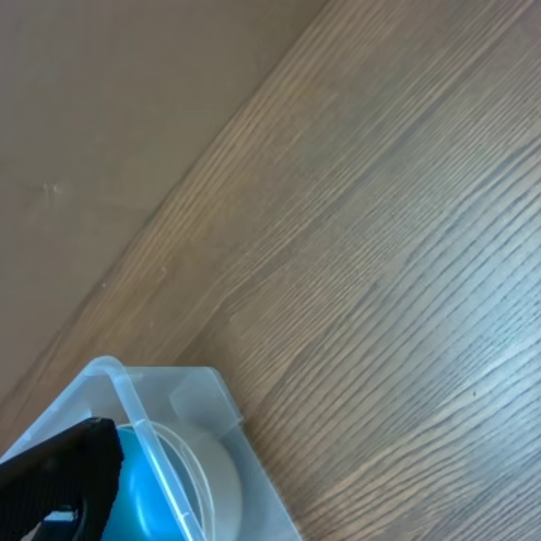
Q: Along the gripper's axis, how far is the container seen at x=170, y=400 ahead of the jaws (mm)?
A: ~317 mm.
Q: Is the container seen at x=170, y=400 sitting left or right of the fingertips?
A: Left.
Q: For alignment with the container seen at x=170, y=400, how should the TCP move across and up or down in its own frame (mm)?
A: Left: 177 mm, down: 253 mm.
